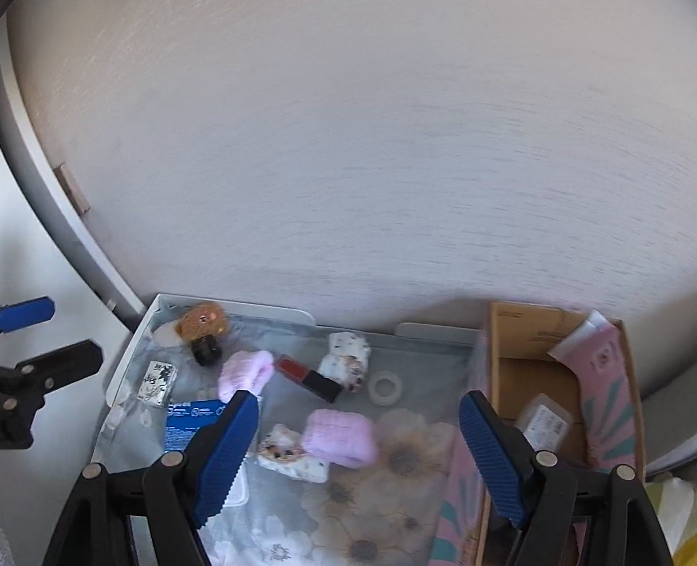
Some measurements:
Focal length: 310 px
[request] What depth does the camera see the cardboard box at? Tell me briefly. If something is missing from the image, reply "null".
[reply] The camera is 314mm from the cardboard box.
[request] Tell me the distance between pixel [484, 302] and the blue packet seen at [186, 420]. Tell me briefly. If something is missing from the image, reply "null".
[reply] Roughly 368mm in a straight line.
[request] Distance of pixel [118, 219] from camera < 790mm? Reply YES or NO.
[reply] YES
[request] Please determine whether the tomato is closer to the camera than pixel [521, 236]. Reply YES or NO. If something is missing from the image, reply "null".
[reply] null
